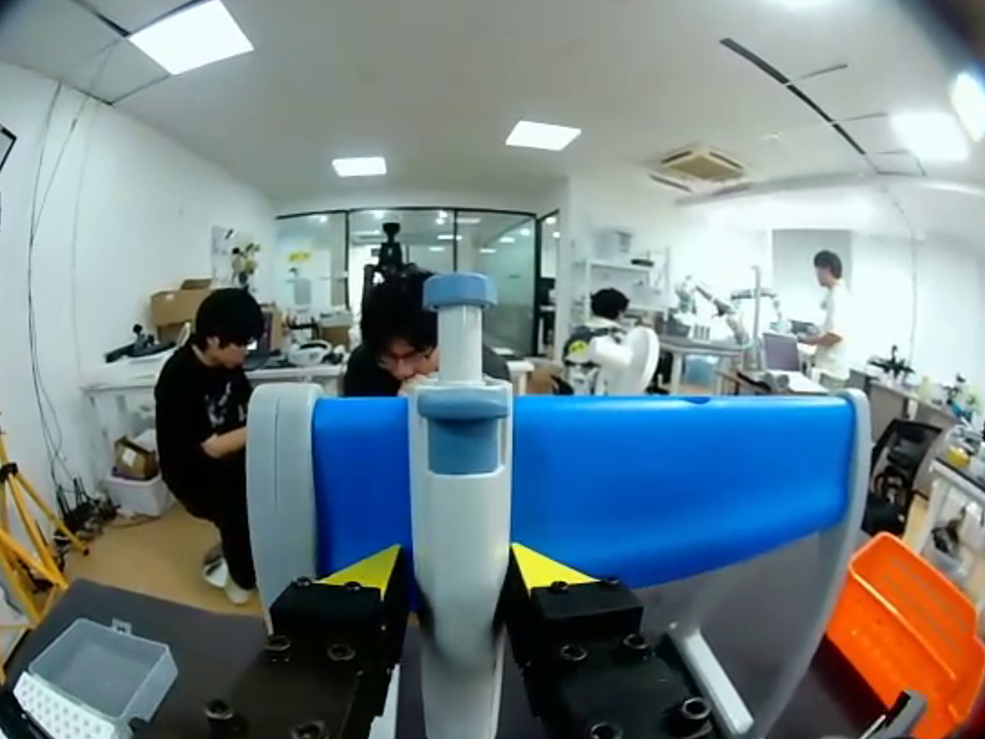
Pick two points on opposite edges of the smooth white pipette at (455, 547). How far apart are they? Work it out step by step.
True size ≈ 2.3 cm
Endpoints: (413, 547), (509, 547)
Size in the image = 509 − 413 = 96 px
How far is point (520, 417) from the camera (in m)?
0.12
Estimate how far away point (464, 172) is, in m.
4.25
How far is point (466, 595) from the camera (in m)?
0.08
